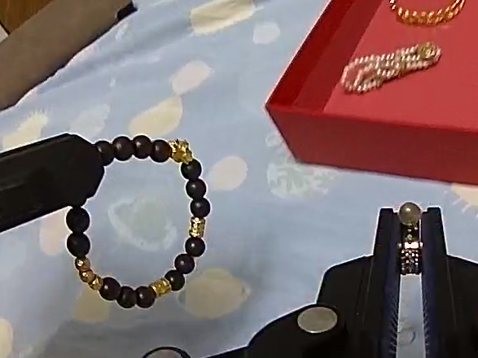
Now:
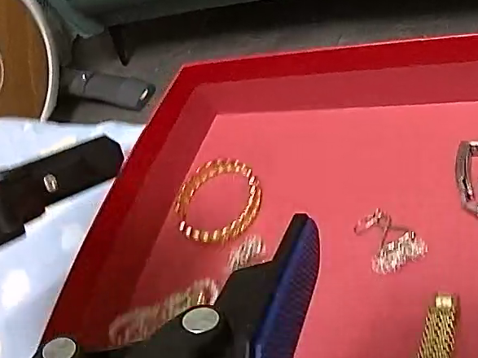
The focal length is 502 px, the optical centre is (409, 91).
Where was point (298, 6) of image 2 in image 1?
out of view
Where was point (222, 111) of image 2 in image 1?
out of view
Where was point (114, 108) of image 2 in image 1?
hidden
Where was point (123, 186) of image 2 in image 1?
out of view
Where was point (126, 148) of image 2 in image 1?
out of view
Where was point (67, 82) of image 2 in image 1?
out of view
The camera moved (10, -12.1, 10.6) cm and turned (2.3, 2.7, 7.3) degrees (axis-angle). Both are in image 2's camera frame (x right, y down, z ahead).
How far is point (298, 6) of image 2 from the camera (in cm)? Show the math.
Match in image 1: out of view, so can't triangulate
Depth by eye ≈ 120.1 cm
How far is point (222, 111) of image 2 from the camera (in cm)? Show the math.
Match in image 1: out of view, so can't triangulate
Depth by eye ≈ 33.6 cm
